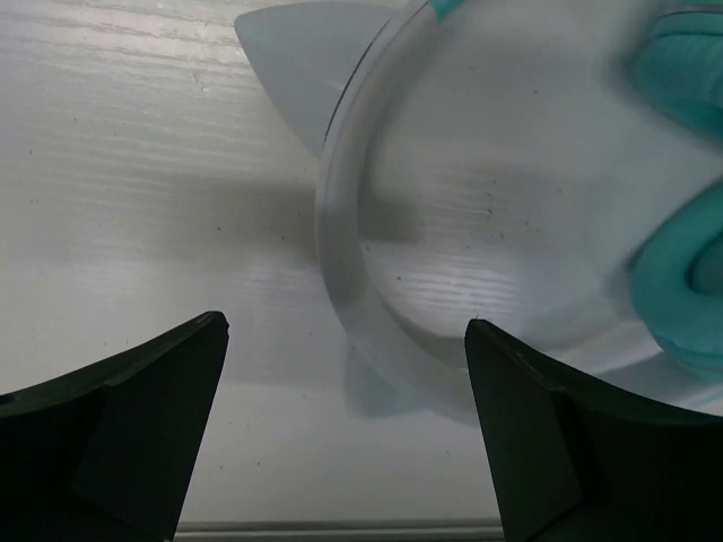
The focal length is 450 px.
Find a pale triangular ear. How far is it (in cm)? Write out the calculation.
Pixel: (305, 50)
Edge pixels: (236, 22), (348, 79)
Span in the image = √((348 - 236)² + (79 - 22)²) = 126 px
Actual span ≈ 4.0 cm
Depth = focal length · actual span / span in the image = 450 · 4.0 / 126 = 14.3 cm
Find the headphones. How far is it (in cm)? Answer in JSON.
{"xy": [676, 281], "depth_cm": 16.7}
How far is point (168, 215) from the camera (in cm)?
16.5
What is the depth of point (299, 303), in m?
0.186
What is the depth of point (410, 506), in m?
0.247
